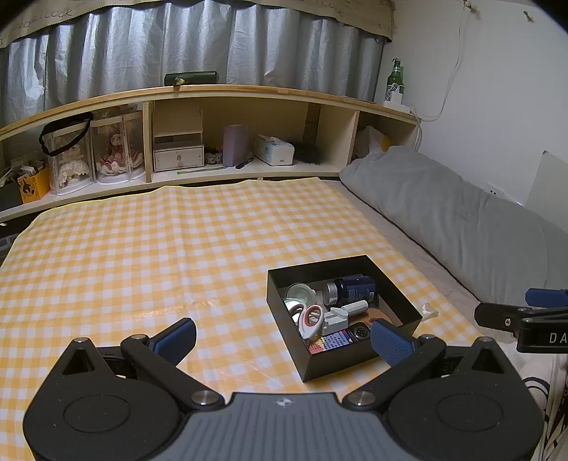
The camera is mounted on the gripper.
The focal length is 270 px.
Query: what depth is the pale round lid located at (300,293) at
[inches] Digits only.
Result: 17.3
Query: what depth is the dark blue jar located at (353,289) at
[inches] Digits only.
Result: 17.2
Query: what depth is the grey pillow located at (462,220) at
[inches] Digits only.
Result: 23.7
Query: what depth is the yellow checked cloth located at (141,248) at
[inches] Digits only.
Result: 19.9
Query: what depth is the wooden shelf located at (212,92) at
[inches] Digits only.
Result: 23.9
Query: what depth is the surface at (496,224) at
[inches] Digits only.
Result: 22.3
